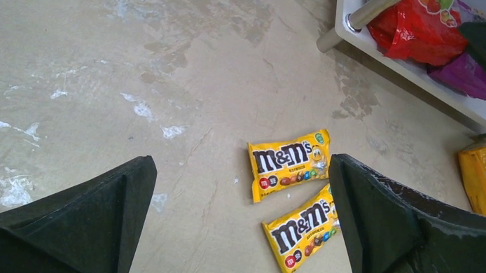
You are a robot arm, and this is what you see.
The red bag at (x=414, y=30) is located 342 millimetres from the end effector's fingertips.
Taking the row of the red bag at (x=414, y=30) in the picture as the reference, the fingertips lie below it.
